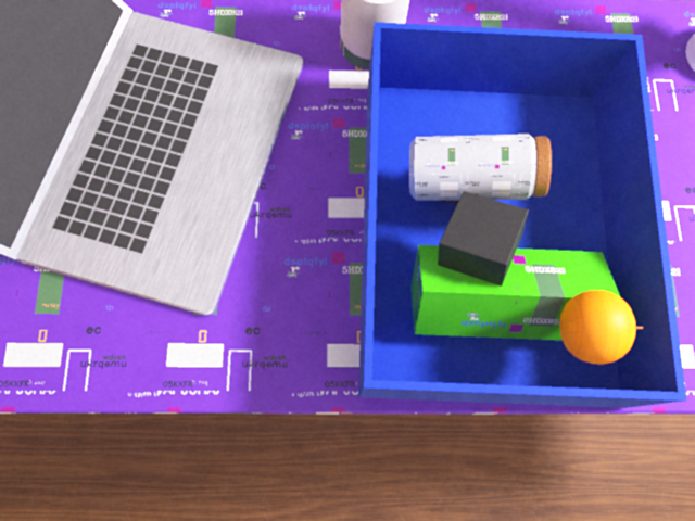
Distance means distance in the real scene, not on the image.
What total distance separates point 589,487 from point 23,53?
4.008 ft

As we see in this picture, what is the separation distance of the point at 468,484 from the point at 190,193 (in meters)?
0.84

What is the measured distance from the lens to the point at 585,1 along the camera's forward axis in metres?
0.84

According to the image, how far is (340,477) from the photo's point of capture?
121.5 centimetres

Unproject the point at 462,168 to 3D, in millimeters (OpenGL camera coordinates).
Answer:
(119, 95, -631)

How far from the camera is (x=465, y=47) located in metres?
0.70

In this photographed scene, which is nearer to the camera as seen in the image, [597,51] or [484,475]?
[597,51]

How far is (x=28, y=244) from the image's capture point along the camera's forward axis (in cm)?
70.2

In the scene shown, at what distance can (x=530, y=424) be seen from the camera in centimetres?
125.4

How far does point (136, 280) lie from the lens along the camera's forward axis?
693mm

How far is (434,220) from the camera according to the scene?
734mm

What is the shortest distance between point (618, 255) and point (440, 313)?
23.2cm

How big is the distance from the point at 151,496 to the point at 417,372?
2.533 feet

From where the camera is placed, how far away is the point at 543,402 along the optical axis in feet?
2.11

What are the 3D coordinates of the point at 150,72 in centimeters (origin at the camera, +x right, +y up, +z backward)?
(-25.0, 23.9, -77.1)

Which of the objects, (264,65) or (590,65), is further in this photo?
(264,65)

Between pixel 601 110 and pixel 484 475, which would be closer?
pixel 601 110
